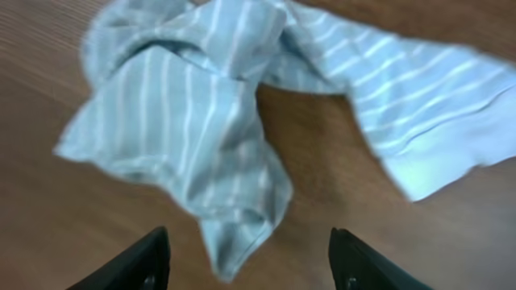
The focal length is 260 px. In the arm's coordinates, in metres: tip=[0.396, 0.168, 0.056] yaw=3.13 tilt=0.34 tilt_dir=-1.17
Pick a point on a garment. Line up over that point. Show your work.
Garment: at (180, 57)
Spot straight below the gripper: (258, 228)
Offset right in the picture ≈ -0.030 m
Offset up in the picture ≈ 0.067 m
Picture right, in the arm's axes = (cos(yaw), sin(yaw)) = (cos(3.13), sin(3.13)) = (-1.000, 0.012)
Picture up, in the arm's axes = (-sin(yaw), cos(yaw)) = (-0.012, -1.000)
Move = offset right × picture right + offset up × picture up = -0.030 × (-1.000, 0.012) + 0.067 × (-0.012, -1.000) = (0.029, -0.067) m
Target = tip + move = (0.396, 0.168) + (0.029, -0.067) = (0.425, 0.101) m
Distance to move = √(0.029² + (-0.067)²) = 0.073 m
Lined up already (within 0.02 m)? 0.073 ≥ 0.02, so no
